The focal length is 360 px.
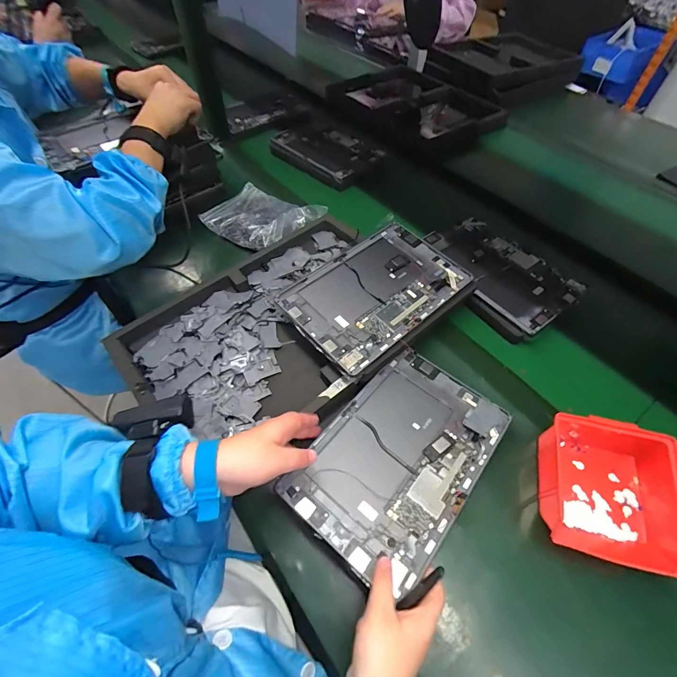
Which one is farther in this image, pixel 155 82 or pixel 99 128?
pixel 99 128

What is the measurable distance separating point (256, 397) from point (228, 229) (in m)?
0.359

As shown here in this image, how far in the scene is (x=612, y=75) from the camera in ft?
6.437

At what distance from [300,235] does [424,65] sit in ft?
2.788

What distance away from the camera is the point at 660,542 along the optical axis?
38.7 cm

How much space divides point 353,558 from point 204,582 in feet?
0.618

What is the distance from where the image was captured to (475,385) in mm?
503

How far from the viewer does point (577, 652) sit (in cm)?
35.0

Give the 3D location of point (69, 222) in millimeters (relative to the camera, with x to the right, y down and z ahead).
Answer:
(-339, -146, 454)

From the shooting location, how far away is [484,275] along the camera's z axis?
23.75 inches

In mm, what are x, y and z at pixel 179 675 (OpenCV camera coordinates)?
(-104, 221, 236)

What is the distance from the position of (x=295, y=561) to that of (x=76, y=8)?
1705mm

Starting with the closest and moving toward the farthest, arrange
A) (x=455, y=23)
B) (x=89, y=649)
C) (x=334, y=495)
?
(x=89, y=649)
(x=334, y=495)
(x=455, y=23)

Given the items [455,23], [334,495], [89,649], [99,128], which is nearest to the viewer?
[89,649]

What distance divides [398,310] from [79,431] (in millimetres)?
386

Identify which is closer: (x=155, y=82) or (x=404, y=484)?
(x=404, y=484)

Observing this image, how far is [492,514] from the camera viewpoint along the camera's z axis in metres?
0.419

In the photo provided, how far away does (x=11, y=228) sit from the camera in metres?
0.427

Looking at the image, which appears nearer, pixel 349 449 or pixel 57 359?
pixel 349 449

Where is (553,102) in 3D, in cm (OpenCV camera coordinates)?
(69.0, -75.9, 115.6)

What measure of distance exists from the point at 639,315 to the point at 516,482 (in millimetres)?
366

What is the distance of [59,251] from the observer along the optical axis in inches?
18.29

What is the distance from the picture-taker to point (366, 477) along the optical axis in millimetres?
403
